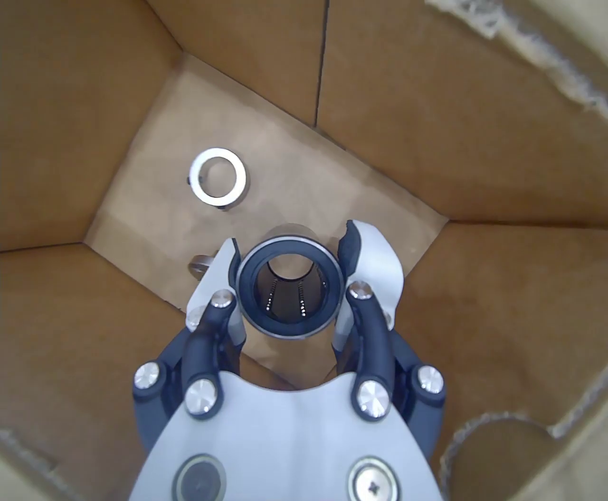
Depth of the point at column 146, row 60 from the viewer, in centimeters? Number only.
15.7
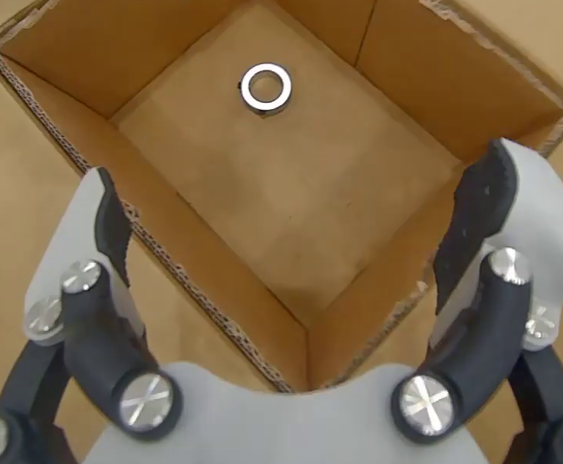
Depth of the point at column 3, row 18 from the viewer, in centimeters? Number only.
22.0
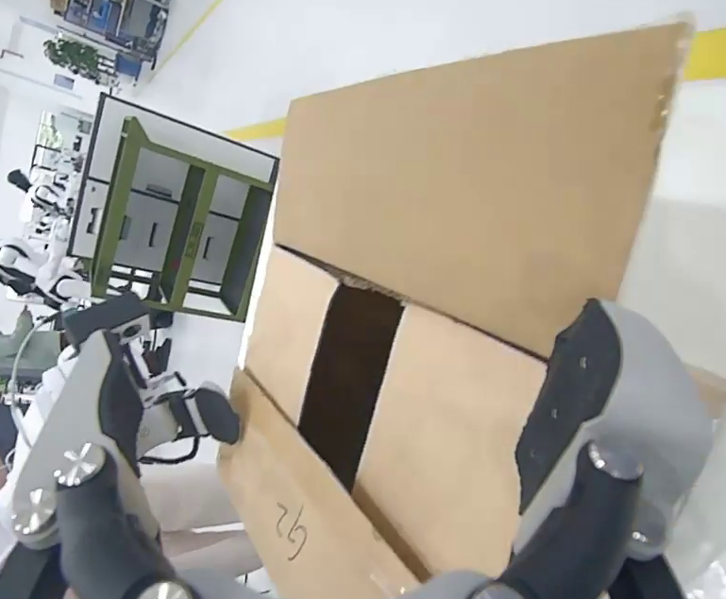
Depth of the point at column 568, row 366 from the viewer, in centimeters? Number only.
9.5
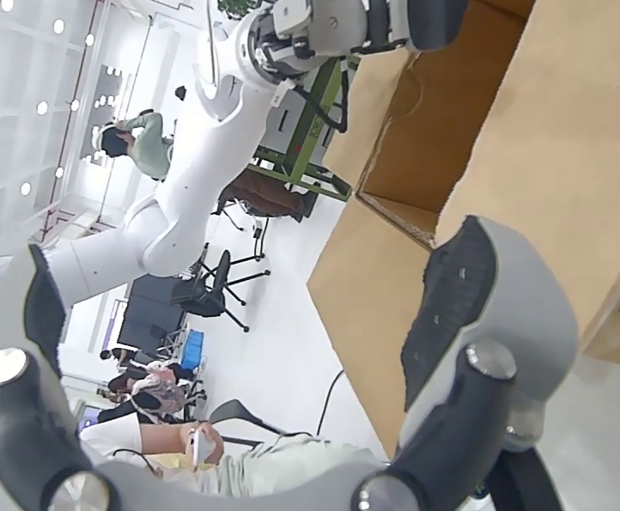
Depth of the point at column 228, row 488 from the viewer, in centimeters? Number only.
107.4
